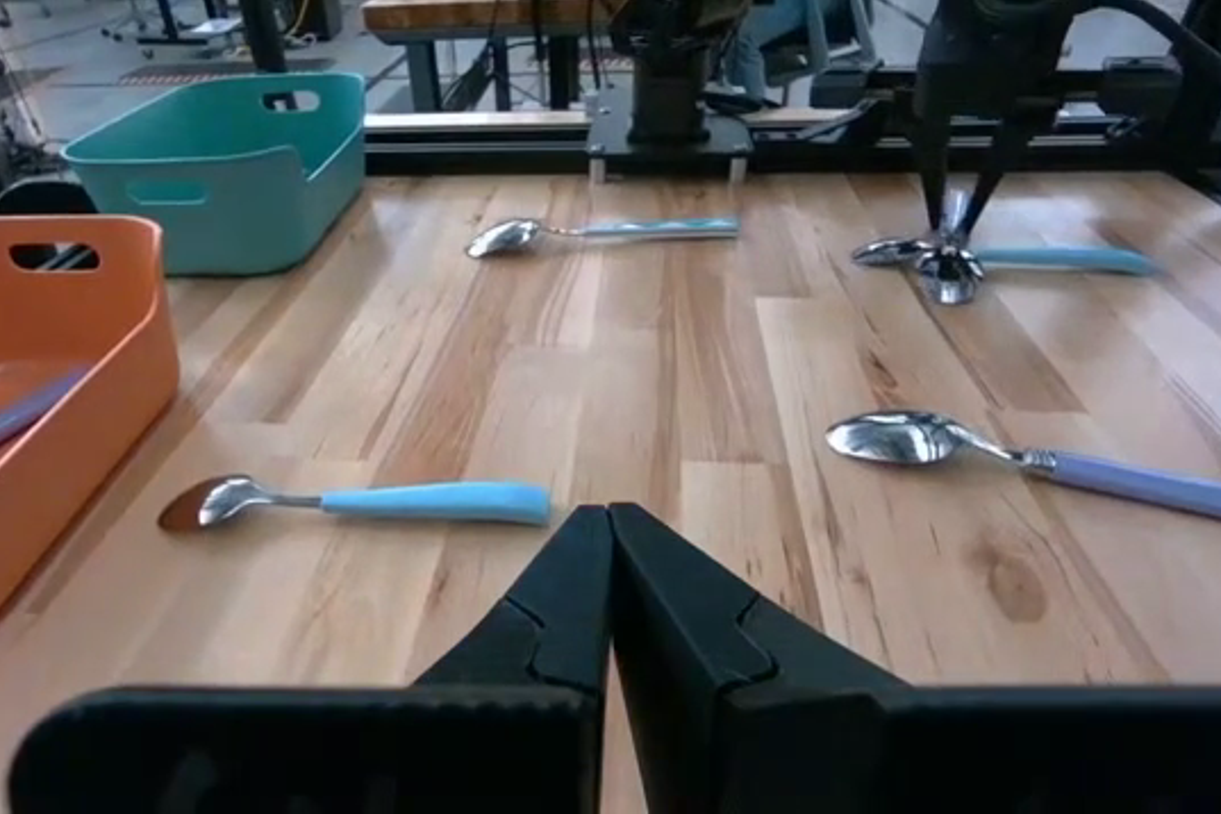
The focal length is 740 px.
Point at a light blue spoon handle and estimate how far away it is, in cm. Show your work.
Pixel: (462, 499)
Endpoints: (324, 494), (548, 505)
Size in the image = sqrt((548 - 324)^2 + (505 - 494)^2) = 224 px
Real size ≈ 8.8 cm
Depth = focal length * real size / size in the image = 740 * 8.8 / 224 = 29.1 cm
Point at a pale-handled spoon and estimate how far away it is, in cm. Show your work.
Pixel: (508, 503)
Endpoints: (169, 504), (548, 497)
Size in the image = sqrt((548 - 169)^2 + (504 - 497)^2) = 379 px
Real size ≈ 15.4 cm
Depth = focal length * real size / size in the image = 740 * 15.4 / 379 = 30.1 cm
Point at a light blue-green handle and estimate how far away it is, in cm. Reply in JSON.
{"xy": [1119, 260], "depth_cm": 41.1}
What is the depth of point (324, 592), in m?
0.257
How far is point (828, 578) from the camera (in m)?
0.251
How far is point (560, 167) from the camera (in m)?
0.587
